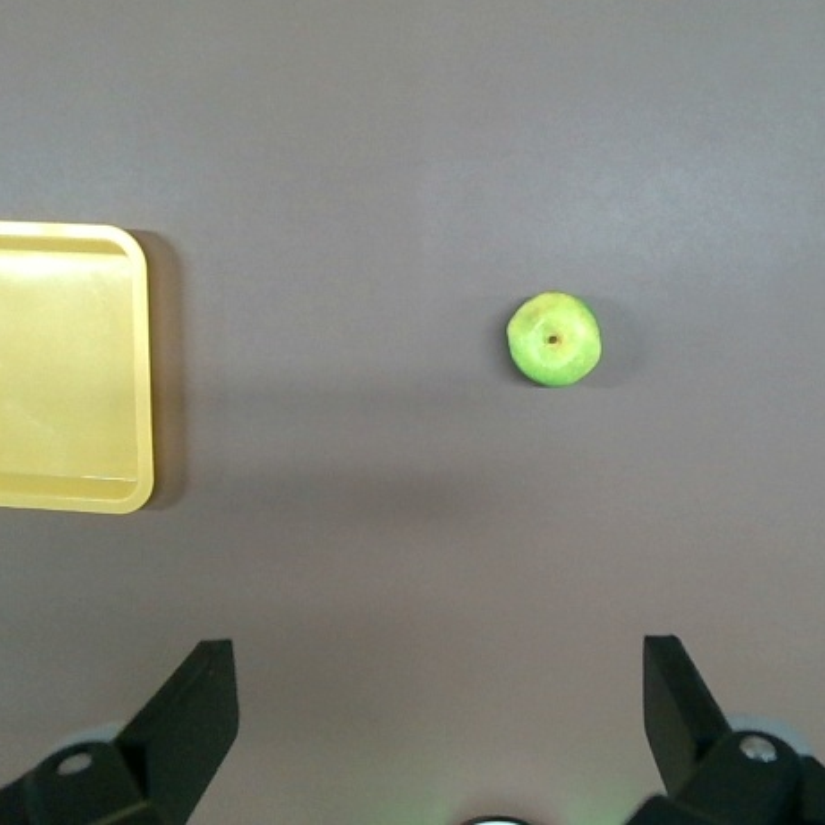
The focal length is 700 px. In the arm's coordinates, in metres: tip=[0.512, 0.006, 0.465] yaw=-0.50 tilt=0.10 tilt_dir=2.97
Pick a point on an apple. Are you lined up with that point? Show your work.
Apple: pixel (555, 333)
Spot straight below the gripper: (517, 388)
Gap right in the image ≈ 0.033 m
Gap up in the image ≈ 0.052 m
Image right, in the arm's axes = (cos(yaw), sin(yaw)) = (cos(-0.50), sin(-0.50)) = (0.878, -0.479)
Image up, in the arm's axes = (-sin(yaw), cos(yaw)) = (0.479, 0.878)
Move = gap right × image right + gap up × image up = 0.033 × (0.878, -0.479) + 0.052 × (0.479, 0.878) = (0.054, 0.030) m
Target = tip + move = (0.512, 0.006) + (0.054, 0.030) = (0.566, 0.036) m
Length of the move = √(0.054² + 0.030²) = 0.062 m
Lined up (within 0.02 m)? 0.062 ≥ 0.02, so no
